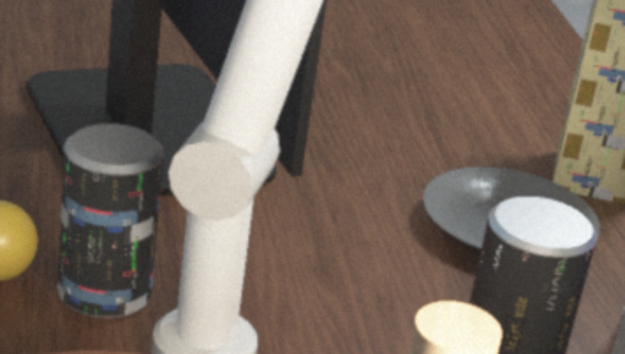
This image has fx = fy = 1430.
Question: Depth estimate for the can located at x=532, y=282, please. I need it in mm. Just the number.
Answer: 945

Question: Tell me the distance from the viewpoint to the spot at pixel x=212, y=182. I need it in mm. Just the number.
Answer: 847

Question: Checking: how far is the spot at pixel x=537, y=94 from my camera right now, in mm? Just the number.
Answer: 1414

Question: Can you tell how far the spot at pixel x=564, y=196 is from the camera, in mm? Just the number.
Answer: 1200

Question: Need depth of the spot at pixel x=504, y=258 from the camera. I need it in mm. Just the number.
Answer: 948

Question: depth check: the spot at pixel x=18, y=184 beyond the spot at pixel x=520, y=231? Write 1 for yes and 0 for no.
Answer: 1

